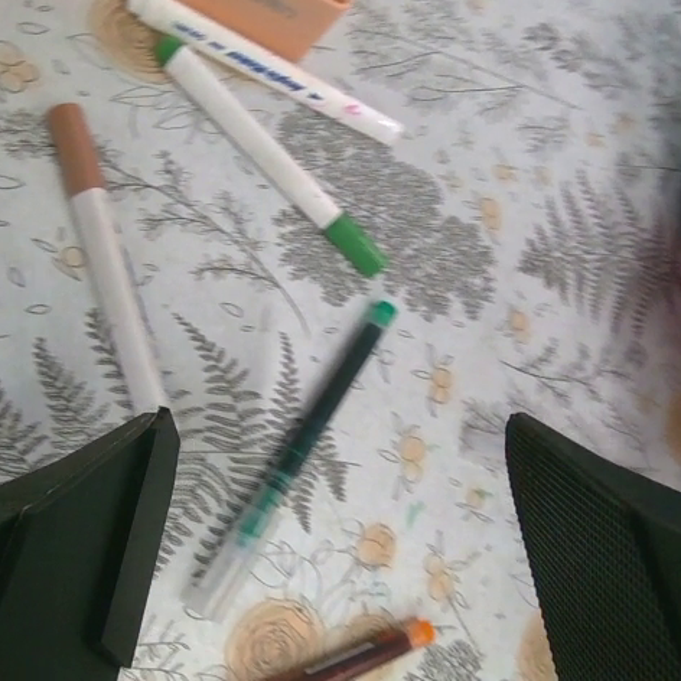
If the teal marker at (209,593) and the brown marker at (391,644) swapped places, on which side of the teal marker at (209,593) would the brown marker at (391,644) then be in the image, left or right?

Left.

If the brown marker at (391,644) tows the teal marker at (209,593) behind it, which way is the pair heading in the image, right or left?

Right.

